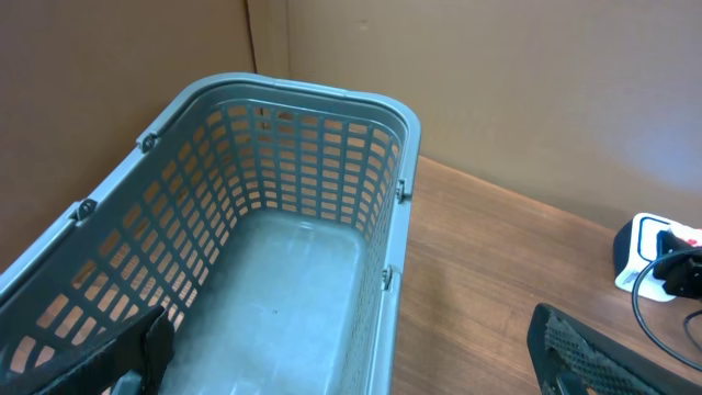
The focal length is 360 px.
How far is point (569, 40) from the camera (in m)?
0.558
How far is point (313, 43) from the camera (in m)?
0.792
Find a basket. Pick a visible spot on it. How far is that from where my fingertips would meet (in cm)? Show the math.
Where the fingertips would meet: at (348, 324), depth ≈ 9.5 cm
Basket: at (239, 228), depth ≈ 61.3 cm
Forward = object depth − fingertip depth = 61.3 − 9.5 = 51.8 cm
Right of the fingertips ≈ -19.2 cm
Down from the fingertips ≈ 1.8 cm
Total distance = √(forward² + right² + down²) = √(51.8² + (-19.2)² + 1.8²) = 55.3 cm
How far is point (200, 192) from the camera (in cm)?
50.0
